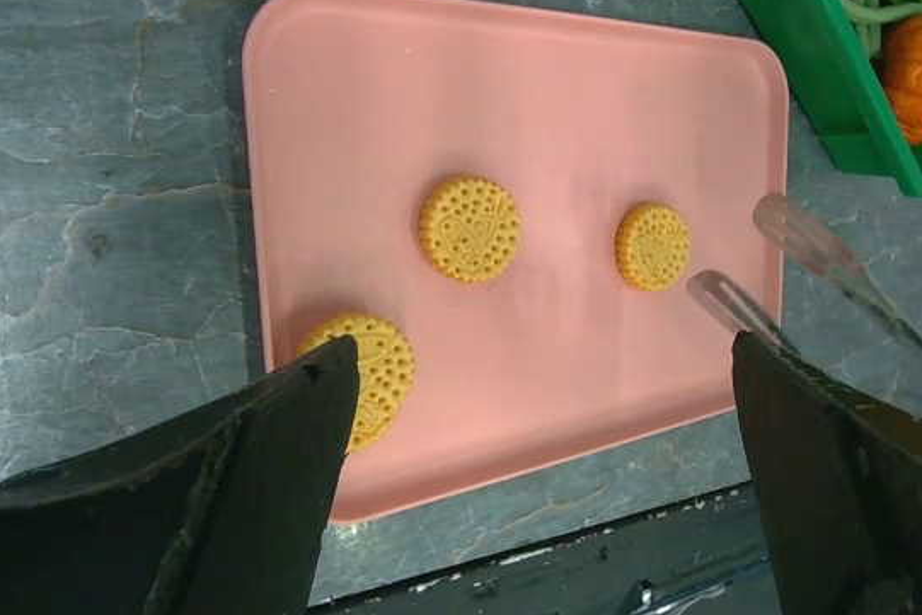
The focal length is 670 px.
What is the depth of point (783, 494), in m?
0.117
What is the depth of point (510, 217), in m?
0.307
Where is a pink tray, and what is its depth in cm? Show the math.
Location: (559, 77)
Edges: (510, 6), (542, 468)
Span in pixels = √((542 − 510)² + (468 − 6)²) = 463 px
Real span ≈ 22.2 cm
Distance = focal length × real span ÷ span in pixels = 670 × 22.2 ÷ 463 = 32.1 cm
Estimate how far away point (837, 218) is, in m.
0.470
